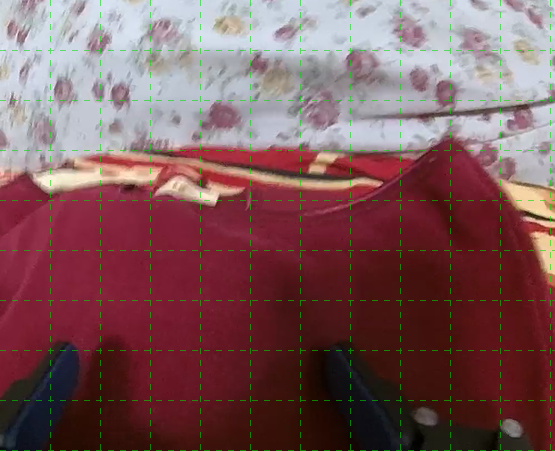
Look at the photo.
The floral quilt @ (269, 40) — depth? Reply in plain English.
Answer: That's 22.6 cm.
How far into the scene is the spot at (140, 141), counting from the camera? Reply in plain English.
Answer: Depth: 27.1 cm.
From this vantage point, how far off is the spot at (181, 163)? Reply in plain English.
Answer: 25.5 cm, roughly.
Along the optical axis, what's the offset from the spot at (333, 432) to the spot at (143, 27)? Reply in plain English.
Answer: by 14.2 cm
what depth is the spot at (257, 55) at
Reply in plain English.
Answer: Maybe 22.6 cm.
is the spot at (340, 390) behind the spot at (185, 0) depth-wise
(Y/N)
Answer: N
